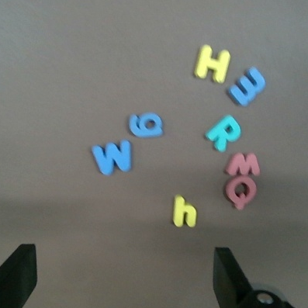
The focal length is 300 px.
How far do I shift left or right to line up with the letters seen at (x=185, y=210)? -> right by 5.5 cm
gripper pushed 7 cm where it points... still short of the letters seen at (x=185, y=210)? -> yes
